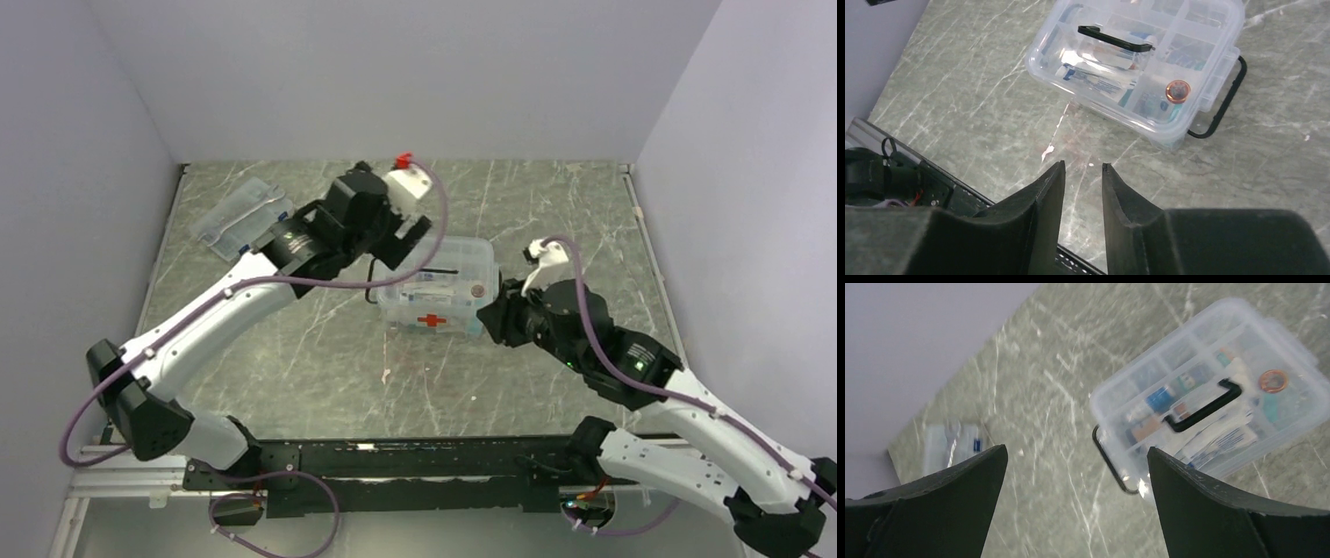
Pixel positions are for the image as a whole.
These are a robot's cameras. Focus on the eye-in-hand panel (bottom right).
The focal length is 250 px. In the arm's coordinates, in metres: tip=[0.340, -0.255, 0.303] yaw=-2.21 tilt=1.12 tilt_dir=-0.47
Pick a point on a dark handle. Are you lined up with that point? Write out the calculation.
Dark handle: at (1206, 410)
Where the gripper would land if lowered vertically: (1126, 462)
Offset right in the picture ≈ 0.089 m
Offset up in the picture ≈ 0.048 m
Picture right, in the arm's axes = (cos(yaw), sin(yaw)) = (cos(-2.21), sin(-2.21)) = (-0.597, -0.803)
Picture up, in the arm's axes = (-sin(yaw), cos(yaw)) = (0.803, -0.597)
Move = offset right × picture right + offset up × picture up = 0.089 × (-0.597, -0.803) + 0.048 × (0.803, -0.597) = (-0.015, -0.100) m
Goal = tip + move = (0.340, -0.255) + (-0.015, -0.100) = (0.325, -0.355) m
Length of the move = √((-0.015)² + (-0.100)²) = 0.101 m
Lined up (within 0.02 m)? 0.101 ≥ 0.02, so no
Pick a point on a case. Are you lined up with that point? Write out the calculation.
Case: at (953, 447)
Where the gripper would land if lowered vertically: (1126, 462)
Offset right in the picture ≈ -0.362 m
Offset up in the picture ≈ 0.036 m
Picture right, in the arm's axes = (cos(yaw), sin(yaw)) = (cos(-2.21), sin(-2.21)) = (-0.597, -0.803)
Picture up, in the arm's axes = (-sin(yaw), cos(yaw)) = (0.803, -0.597)
Move = offset right × picture right + offset up × picture up = -0.362 × (-0.597, -0.803) + 0.036 × (0.803, -0.597) = (0.245, 0.269) m
Goal = tip + move = (0.340, -0.255) + (0.245, 0.269) = (0.585, 0.014) m
Length of the move = √(0.245² + 0.269²) = 0.364 m
Lined up (within 0.02 m)? 0.364 ≥ 0.02, so no
